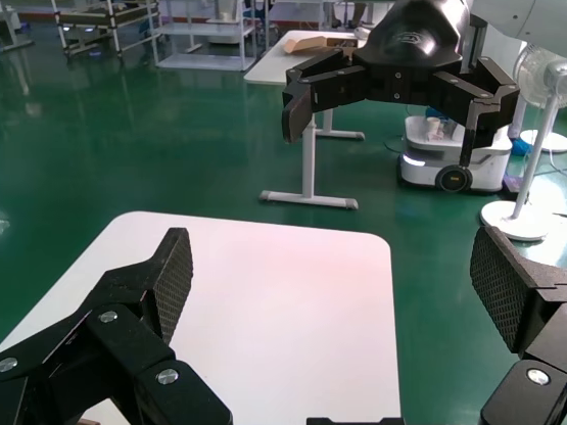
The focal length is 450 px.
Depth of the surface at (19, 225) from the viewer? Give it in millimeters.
2002 mm
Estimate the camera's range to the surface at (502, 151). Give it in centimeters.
203.2 cm
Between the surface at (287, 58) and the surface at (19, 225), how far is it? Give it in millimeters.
1407 mm
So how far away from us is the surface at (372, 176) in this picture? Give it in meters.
2.356 m
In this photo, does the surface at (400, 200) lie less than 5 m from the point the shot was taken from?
Yes
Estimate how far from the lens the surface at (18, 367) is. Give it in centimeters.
9.5 cm
